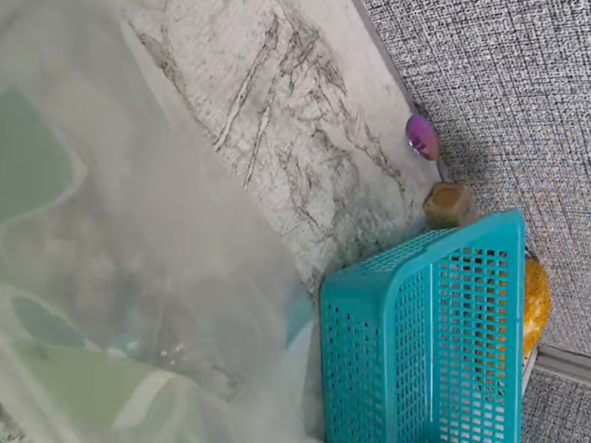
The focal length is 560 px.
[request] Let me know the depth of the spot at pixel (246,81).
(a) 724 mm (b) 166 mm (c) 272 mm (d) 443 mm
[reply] d
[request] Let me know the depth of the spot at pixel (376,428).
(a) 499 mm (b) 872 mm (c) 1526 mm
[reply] a
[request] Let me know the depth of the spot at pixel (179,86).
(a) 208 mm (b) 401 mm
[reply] b
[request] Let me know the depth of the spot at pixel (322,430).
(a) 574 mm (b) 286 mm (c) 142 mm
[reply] a
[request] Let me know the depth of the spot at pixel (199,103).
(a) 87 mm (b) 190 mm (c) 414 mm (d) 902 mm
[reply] c
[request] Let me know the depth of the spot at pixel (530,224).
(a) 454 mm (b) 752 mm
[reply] b
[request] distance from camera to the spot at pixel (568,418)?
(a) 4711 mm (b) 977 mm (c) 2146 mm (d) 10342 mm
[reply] b
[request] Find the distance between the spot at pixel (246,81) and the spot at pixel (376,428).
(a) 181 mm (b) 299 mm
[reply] b
